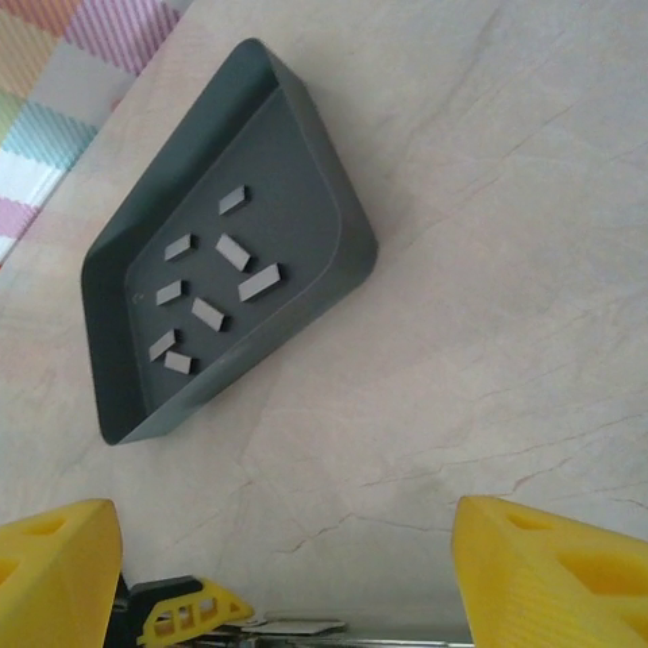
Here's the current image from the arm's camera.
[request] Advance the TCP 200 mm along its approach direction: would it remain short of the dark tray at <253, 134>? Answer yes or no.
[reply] yes
